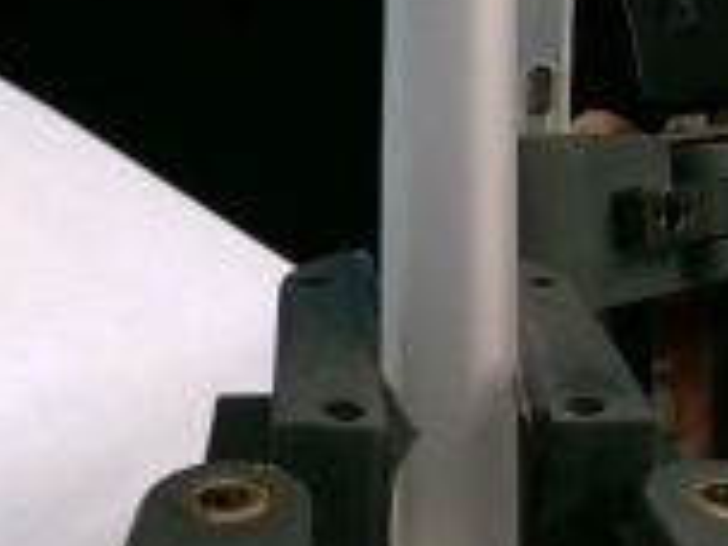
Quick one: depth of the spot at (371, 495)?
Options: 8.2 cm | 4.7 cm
8.2 cm

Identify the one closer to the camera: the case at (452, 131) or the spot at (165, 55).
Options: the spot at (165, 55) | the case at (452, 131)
the case at (452, 131)

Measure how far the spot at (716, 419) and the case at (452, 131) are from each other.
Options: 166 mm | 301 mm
166 mm

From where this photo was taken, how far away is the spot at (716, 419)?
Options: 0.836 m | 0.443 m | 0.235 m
0.235 m

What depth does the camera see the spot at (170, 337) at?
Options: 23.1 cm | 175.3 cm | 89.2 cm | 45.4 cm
45.4 cm

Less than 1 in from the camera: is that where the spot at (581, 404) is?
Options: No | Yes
No

